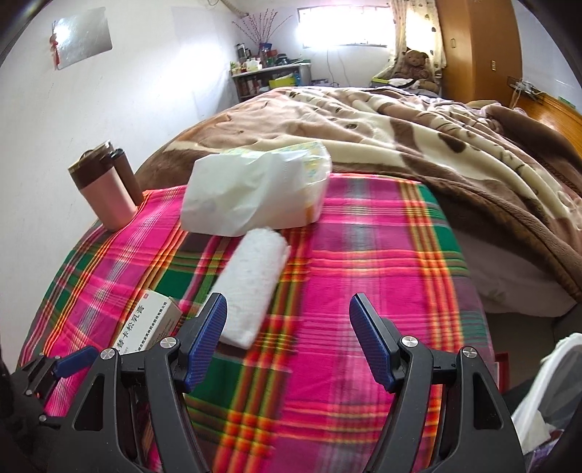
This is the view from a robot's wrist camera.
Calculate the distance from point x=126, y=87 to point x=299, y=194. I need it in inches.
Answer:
56.9 inches
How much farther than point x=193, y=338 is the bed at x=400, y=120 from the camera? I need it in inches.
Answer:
17.2 inches
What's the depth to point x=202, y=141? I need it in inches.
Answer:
21.6 inches
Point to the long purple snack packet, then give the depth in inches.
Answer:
not in frame
